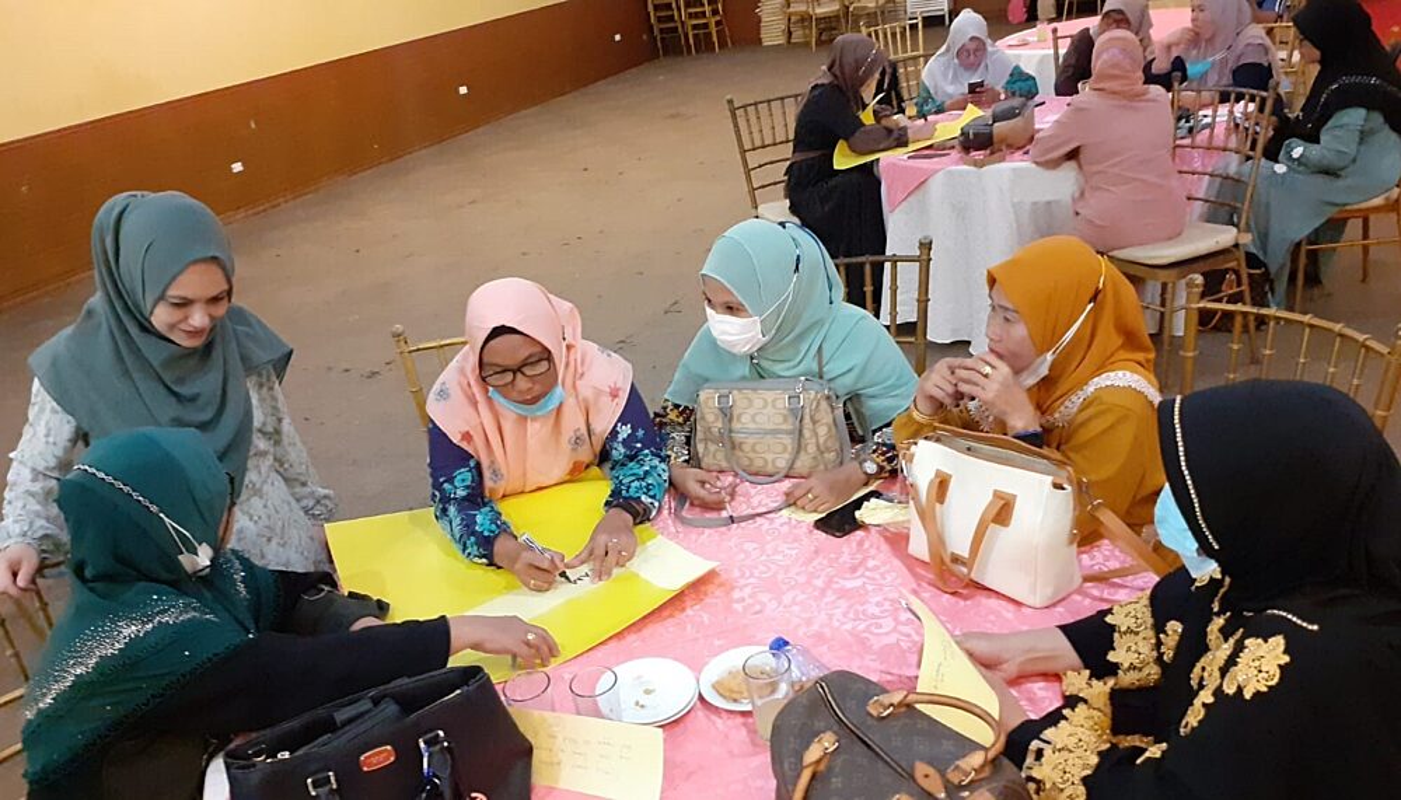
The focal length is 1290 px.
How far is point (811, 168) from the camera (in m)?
4.541
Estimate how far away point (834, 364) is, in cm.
237.1
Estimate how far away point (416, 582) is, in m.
2.097
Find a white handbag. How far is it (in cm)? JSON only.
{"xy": [1003, 516], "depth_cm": 179.1}
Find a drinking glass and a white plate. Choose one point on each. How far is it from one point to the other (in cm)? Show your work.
Drinking glass: pixel (768, 687), depth ~ 166.2 cm
White plate: pixel (652, 691), depth ~ 173.7 cm
Offset across the image ~ 15.4 cm
Depth offset = 173.7 - 166.2 = 7.5 cm
Total distance = sqrt(offset across the image**2 + depth offset**2) = sqrt(15.4**2 + 7.5**2) = 17.1 cm
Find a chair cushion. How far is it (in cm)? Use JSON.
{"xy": [1181, 245], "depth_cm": 377.4}
